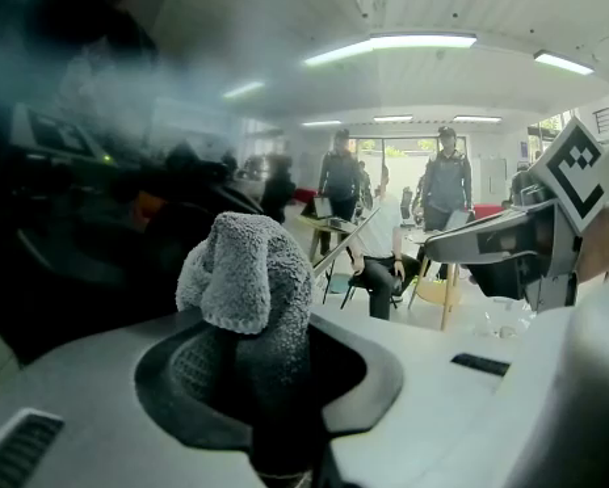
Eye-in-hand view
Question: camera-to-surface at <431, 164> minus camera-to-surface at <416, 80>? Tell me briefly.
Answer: Roughly -0.57 m.

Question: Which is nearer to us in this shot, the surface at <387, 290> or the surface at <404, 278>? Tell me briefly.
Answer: It looks like the surface at <387, 290> is nearer.

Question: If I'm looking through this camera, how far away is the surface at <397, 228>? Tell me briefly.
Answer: The surface at <397, 228> sits about 1.71 m away.

